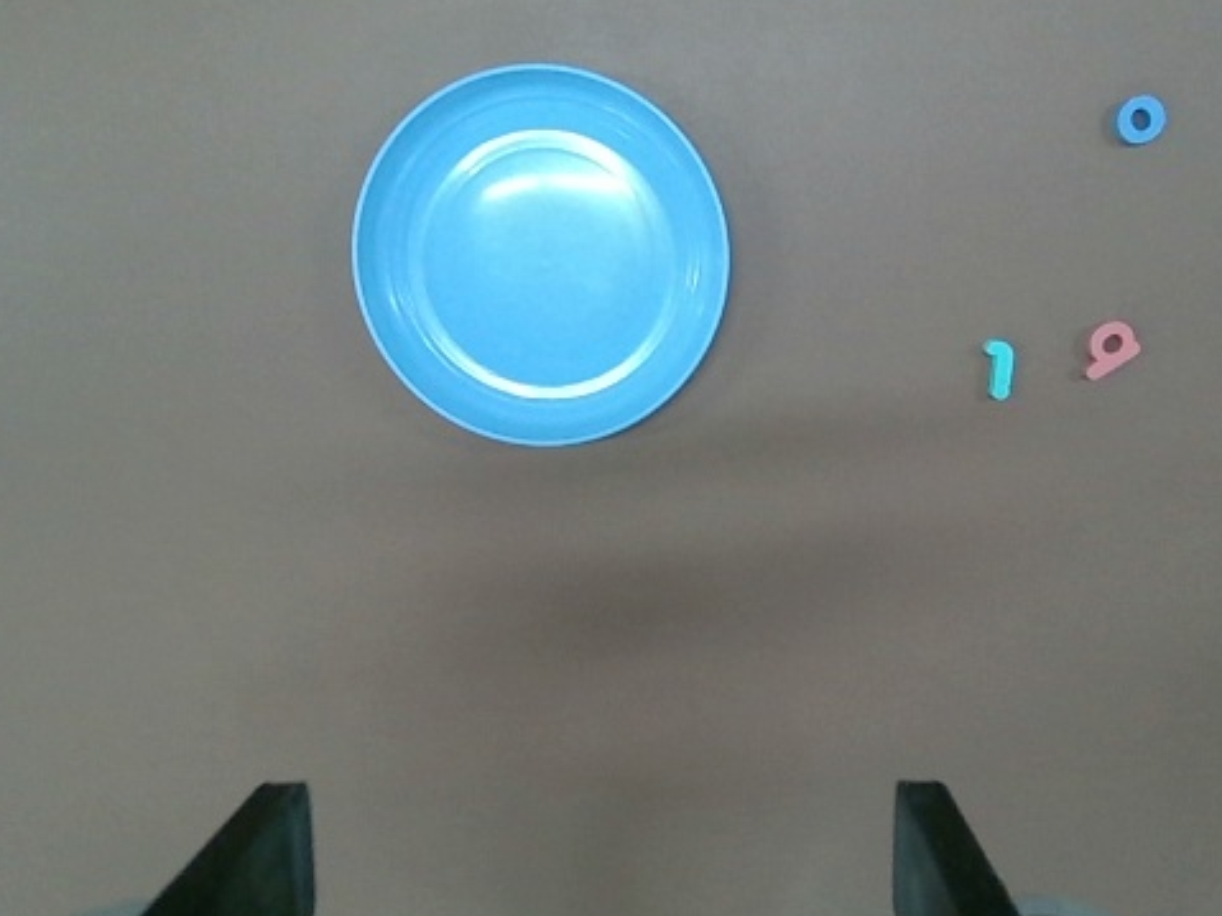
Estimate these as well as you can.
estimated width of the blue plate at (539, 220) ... 20 centimeters
